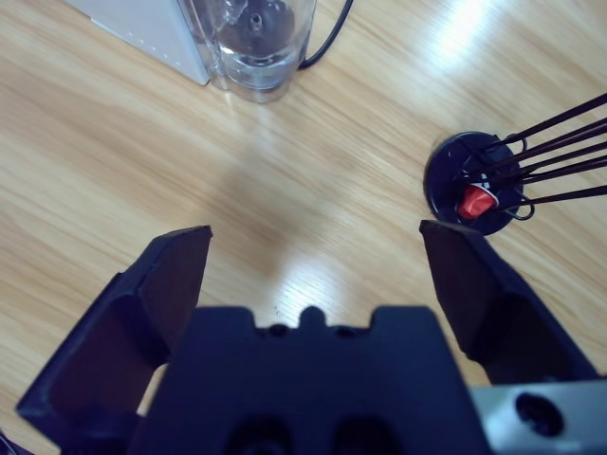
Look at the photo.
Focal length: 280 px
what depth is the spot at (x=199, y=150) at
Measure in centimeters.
26.9 centimeters.

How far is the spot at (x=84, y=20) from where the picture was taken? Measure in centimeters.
The depth is 25.5 centimeters.

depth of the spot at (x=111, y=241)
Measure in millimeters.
The spot at (x=111, y=241) sits about 259 millimeters away.

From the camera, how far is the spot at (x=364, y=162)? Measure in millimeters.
The depth is 290 millimeters.

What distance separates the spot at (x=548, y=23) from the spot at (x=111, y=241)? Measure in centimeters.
Just about 53.7 centimeters.

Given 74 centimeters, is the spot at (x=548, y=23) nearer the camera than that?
Yes

